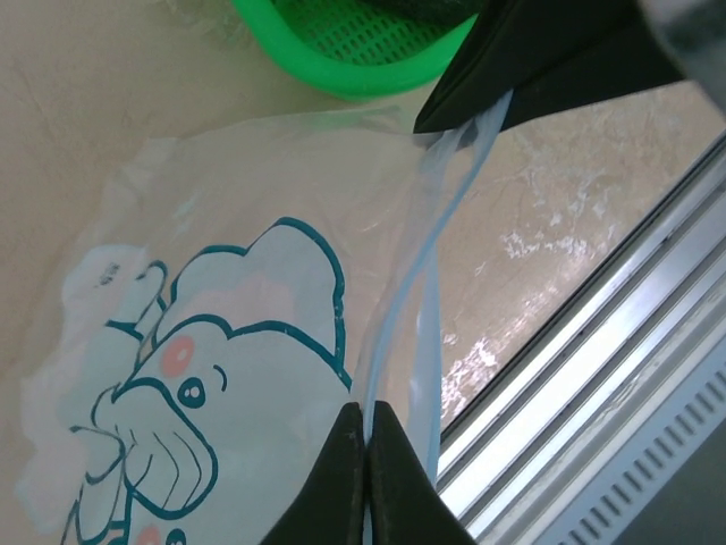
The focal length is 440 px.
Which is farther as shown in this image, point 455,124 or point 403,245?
point 403,245

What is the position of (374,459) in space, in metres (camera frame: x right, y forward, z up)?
(0.003, 0.072, -0.031)

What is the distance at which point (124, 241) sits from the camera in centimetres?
30.0

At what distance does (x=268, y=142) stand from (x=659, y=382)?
0.32 meters

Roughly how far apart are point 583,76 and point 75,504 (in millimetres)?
357

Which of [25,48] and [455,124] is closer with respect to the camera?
[455,124]

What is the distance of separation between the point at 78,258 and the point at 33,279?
3.3 cm

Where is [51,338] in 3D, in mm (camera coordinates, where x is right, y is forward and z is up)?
(-205, 292, -46)

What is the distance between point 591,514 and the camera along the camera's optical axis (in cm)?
30.5

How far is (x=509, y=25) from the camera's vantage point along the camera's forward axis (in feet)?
0.29

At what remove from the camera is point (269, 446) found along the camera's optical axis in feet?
0.98

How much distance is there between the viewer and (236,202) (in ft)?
1.02

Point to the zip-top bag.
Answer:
[228,285]

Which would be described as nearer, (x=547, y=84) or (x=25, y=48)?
(x=547, y=84)

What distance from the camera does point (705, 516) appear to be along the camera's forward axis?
1.012 ft

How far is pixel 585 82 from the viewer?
9.4cm

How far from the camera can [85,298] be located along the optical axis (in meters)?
0.29

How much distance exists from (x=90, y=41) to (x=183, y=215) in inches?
5.41
